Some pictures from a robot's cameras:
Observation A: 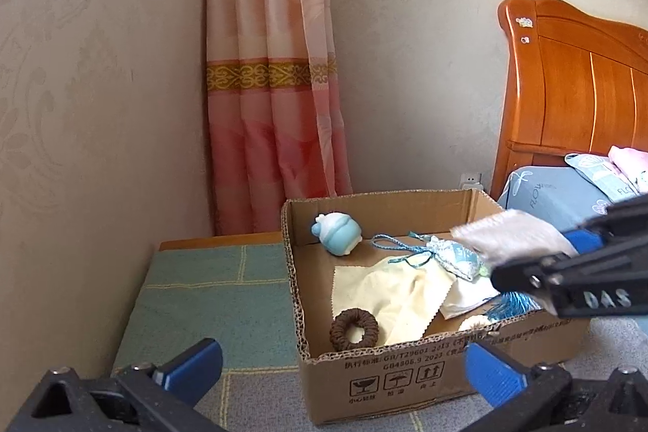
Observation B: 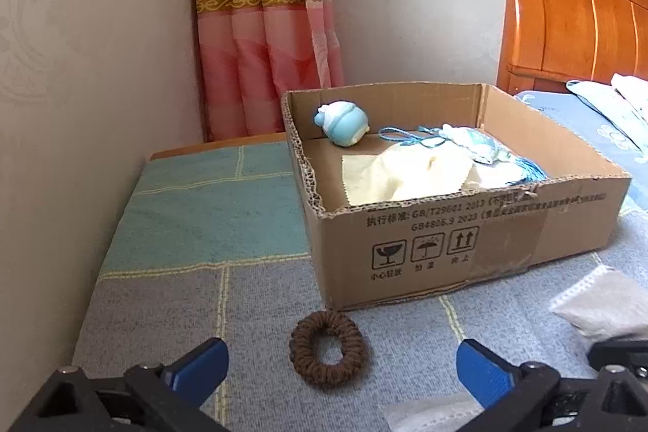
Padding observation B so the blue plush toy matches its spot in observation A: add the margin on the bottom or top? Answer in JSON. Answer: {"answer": "top"}
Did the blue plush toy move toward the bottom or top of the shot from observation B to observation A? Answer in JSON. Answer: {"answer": "bottom"}
